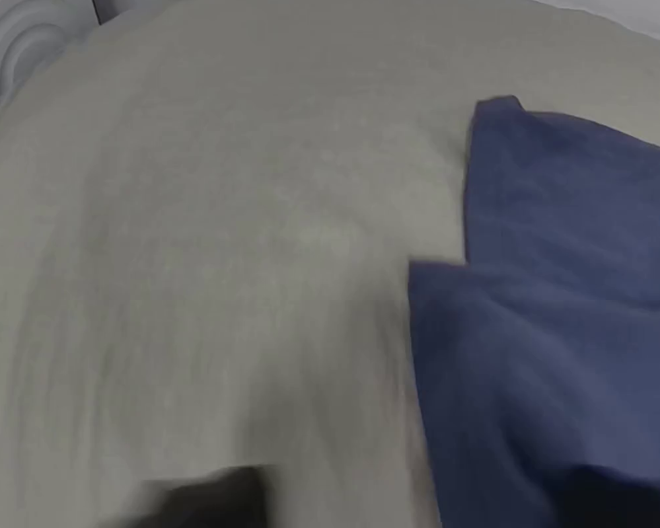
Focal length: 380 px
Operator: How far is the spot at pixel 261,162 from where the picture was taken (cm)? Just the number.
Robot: 26
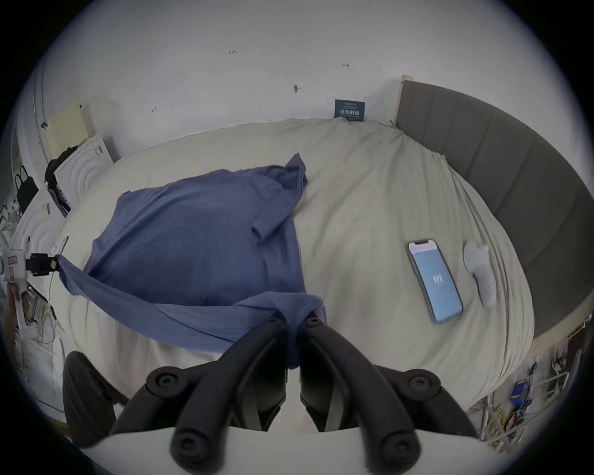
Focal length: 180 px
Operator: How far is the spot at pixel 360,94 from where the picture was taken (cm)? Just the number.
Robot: 73
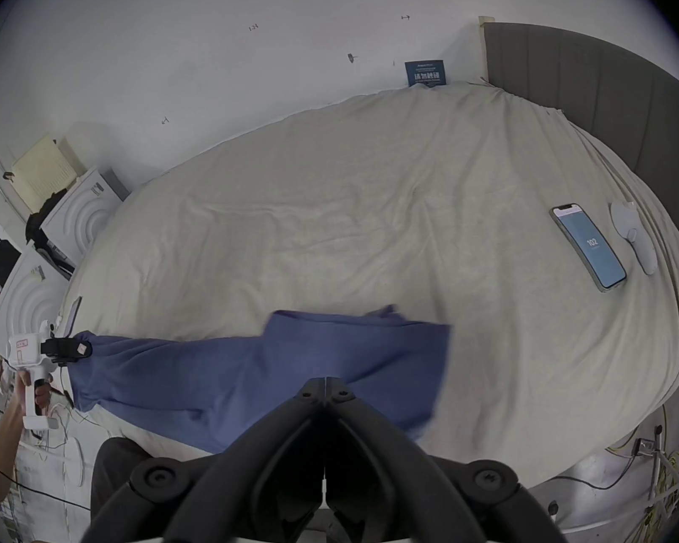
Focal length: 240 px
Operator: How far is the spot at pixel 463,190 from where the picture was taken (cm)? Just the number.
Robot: 32
